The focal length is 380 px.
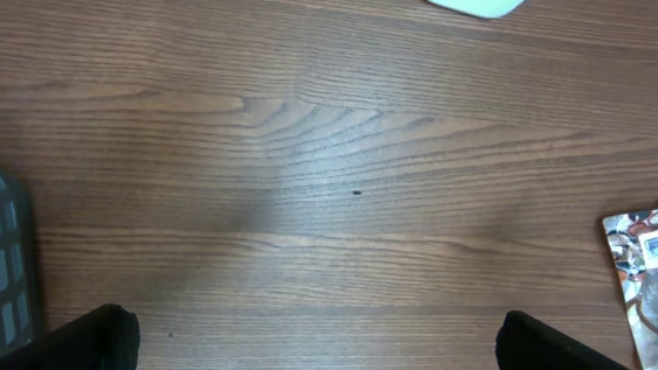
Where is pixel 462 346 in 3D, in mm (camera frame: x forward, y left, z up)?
(402, -141, -171)

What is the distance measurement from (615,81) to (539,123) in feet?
0.35

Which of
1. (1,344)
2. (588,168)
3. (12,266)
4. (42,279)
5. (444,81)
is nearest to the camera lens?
(1,344)

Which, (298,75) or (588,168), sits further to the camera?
(588,168)

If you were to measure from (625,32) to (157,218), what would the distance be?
1.738 ft

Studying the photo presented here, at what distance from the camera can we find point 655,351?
0.45 meters

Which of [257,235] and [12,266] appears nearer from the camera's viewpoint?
[12,266]

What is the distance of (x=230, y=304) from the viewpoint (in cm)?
34.8

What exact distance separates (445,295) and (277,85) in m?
0.27

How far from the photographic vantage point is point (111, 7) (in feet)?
1.04

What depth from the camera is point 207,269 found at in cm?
34.3

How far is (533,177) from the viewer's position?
0.41 meters

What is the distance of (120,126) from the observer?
32.3cm

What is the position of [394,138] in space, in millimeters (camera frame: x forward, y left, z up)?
(377, -64, 46)

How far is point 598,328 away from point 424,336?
21.5cm

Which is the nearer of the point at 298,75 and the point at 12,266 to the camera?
the point at 12,266

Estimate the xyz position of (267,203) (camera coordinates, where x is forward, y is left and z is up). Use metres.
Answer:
(0.352, 0.058, -0.018)

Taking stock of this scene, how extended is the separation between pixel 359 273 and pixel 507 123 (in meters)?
0.22

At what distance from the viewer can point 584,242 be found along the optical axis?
1.412 ft

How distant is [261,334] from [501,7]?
1.261 feet

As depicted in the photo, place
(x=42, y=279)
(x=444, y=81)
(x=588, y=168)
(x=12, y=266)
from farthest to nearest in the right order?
(x=588, y=168) → (x=444, y=81) → (x=42, y=279) → (x=12, y=266)

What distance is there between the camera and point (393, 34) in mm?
374

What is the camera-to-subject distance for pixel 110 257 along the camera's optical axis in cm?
32.5
